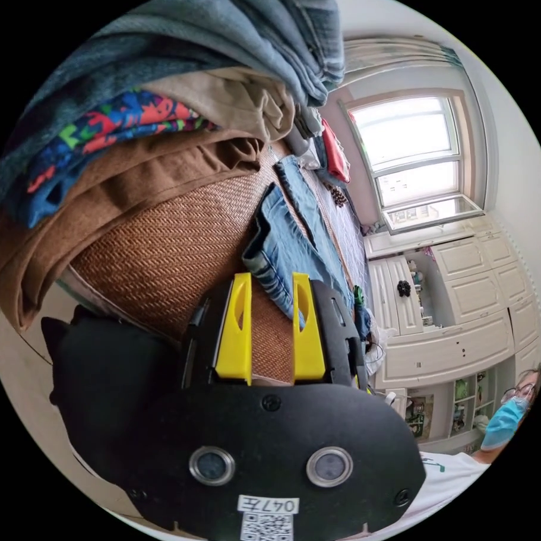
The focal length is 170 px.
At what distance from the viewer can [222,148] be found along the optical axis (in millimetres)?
240

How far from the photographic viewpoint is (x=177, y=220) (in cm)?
17.9

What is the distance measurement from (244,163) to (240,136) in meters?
0.07

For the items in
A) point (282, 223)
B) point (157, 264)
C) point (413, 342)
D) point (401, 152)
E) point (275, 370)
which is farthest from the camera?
point (401, 152)

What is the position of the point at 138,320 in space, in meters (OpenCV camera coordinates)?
(-0.144, 0.054, 0.143)

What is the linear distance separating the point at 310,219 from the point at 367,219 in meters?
3.13

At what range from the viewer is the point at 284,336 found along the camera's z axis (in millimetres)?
330

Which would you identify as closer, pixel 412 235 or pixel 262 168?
pixel 262 168

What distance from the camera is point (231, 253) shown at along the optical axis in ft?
0.78

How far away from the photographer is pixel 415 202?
248.6cm

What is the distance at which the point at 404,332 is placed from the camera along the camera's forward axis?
5.473ft

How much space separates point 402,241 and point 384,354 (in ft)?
6.36

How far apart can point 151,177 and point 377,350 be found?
2.18 metres

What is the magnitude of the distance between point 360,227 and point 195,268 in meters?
3.65

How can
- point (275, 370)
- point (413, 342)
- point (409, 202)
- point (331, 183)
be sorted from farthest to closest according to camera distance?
point (409, 202) → point (413, 342) → point (331, 183) → point (275, 370)

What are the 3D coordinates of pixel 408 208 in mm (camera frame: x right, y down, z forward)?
(2809, -1275, 2571)

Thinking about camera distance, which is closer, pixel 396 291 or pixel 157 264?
pixel 157 264

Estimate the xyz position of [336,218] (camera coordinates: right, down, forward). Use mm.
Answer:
(534, -421, 1258)

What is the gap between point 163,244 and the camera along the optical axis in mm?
163

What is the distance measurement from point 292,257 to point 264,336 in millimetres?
195

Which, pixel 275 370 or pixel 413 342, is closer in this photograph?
pixel 275 370

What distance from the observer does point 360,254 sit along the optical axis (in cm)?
240.9

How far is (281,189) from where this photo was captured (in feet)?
1.48
